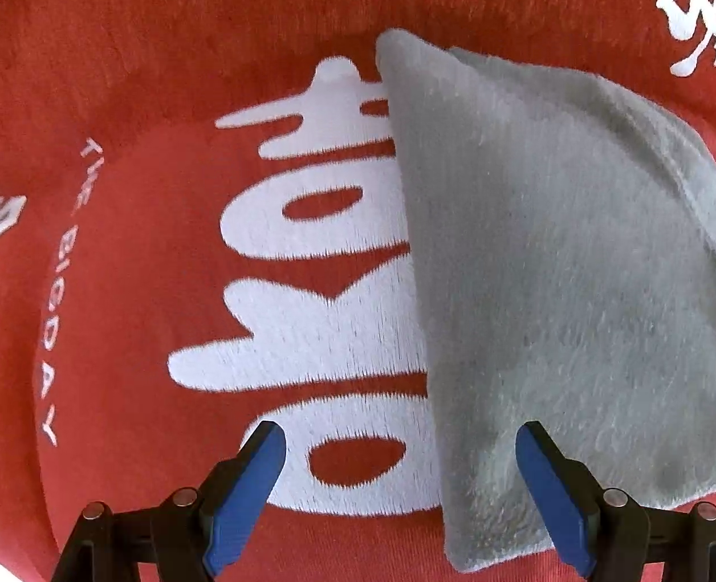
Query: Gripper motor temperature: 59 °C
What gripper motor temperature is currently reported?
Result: 59 °C
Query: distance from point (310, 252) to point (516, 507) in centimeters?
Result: about 16.3 centimeters
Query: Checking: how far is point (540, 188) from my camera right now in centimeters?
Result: about 14.1 centimeters
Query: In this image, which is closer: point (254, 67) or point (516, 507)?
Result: point (516, 507)
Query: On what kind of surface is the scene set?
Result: The scene is set on a red fabric surface printed with white lettering.
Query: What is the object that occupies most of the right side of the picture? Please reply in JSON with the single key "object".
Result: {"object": "grey cloth"}
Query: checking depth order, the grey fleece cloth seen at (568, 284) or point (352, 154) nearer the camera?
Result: the grey fleece cloth seen at (568, 284)
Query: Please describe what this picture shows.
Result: The picture shows a soft grey cloth lying on red fabric with white lettering, with two blue-padded gripper fingers visible at the bottom edge.
